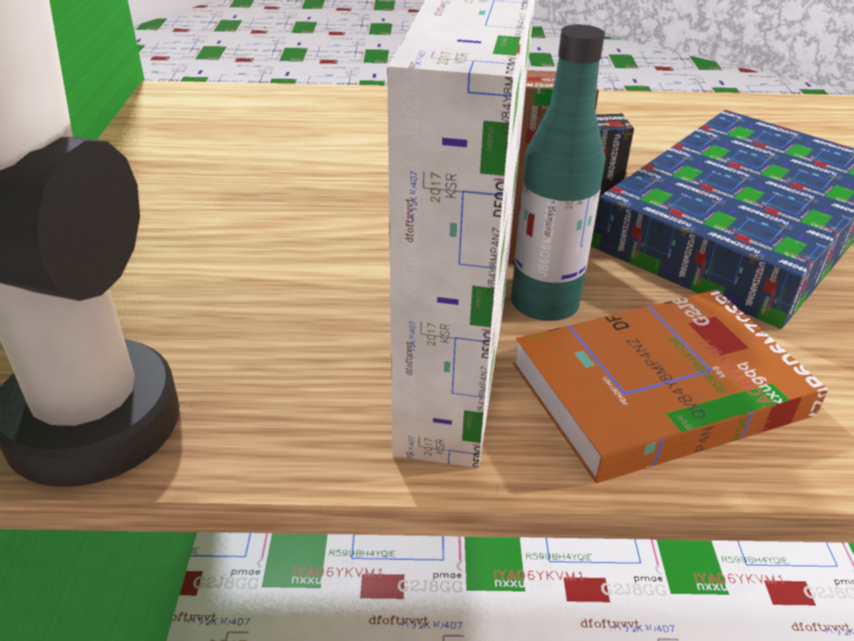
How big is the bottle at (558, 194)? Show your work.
True span: about 23.4 cm
Opposite edges: (538, 319), (587, 25)
Apparent span = sqrt((587 - 538)^2 + (319 - 25)^2) = 298 px
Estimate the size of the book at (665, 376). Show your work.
True span: about 18.9 cm
Opposite edges: (547, 413), (776, 343)
Apparent span = sqrt((776 - 547)^2 + (413 - 343)^2) = 239 px
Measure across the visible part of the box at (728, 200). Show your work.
True span: about 19.7 cm
Opposite edges: (646, 164), (845, 251)
Apparent span = sqrt((845 - 646)^2 + (251 - 164)^2) = 217 px
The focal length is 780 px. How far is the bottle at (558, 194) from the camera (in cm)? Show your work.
Distance = focal length * true span / apparent span = 780 * 23.4 / 298 = 61.2 cm
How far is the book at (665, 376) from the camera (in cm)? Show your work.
Distance = focal length * true span / apparent span = 780 * 18.9 / 239 = 61.7 cm
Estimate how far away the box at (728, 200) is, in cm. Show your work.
Distance = focal length * true span / apparent span = 780 * 19.7 / 217 = 70.8 cm
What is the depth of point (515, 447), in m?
0.546
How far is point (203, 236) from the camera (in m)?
0.751
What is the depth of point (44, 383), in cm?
48.5
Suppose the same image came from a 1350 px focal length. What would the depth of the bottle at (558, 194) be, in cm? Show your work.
Distance = focal length * true span / apparent span = 1350 * 23.4 / 298 = 106.0 cm
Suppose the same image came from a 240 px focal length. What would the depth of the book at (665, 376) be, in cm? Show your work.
Distance = focal length * true span / apparent span = 240 * 18.9 / 239 = 19.0 cm
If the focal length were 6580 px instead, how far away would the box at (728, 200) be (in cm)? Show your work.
Distance = focal length * true span / apparent span = 6580 * 19.7 / 217 = 597.4 cm
